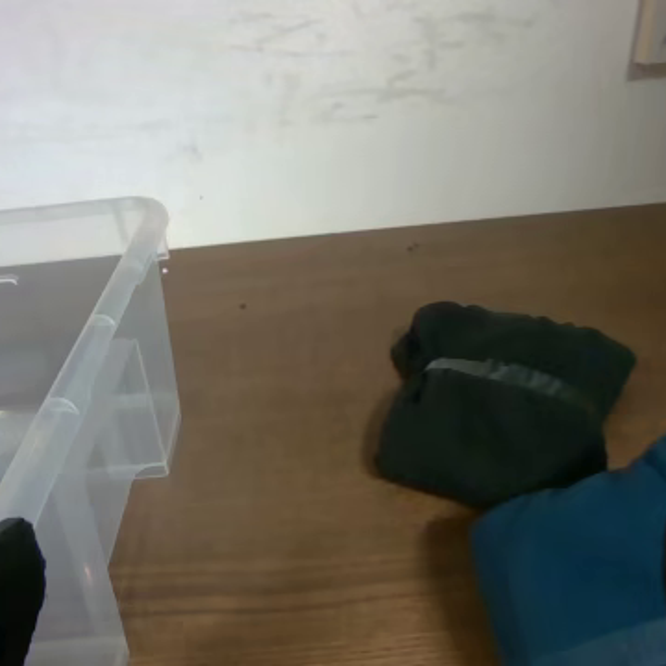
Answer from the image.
Determine the axial distance between the fingertips and the blue garment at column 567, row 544. Report lengths in m.
0.096
Left/right offset of the blue garment with respect to the end effector in m?
right: 0.088
Would the black cloth at column 493, row 424 remain out ahead of the end effector after it moves 0.3 meters forward? True or false?
false
Is the robot's tool lined up with the black cloth at column 493, row 424, allowing 0.05 meters of error? True or false?
false
